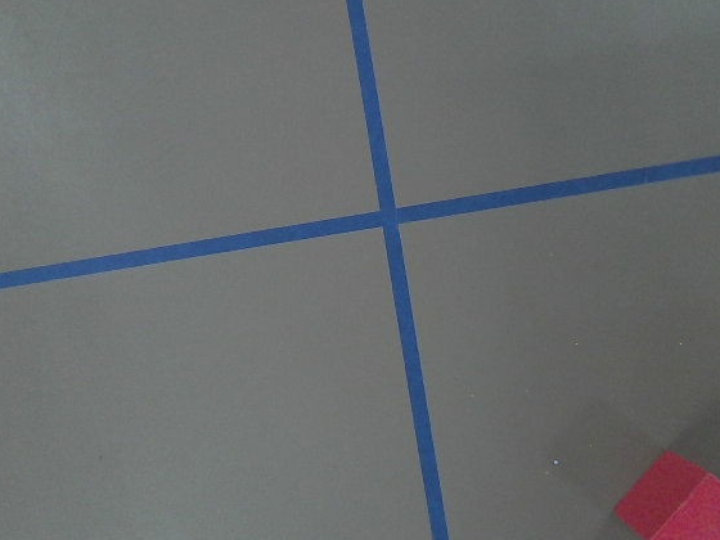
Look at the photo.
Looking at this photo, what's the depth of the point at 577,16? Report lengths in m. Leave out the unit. 0.369
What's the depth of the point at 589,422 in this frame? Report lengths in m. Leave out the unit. 0.364
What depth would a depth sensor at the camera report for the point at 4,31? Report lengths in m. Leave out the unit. 0.370
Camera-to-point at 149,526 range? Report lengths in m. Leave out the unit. 0.364
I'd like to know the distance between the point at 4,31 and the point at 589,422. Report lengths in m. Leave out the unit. 0.435
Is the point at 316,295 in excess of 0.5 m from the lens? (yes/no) no
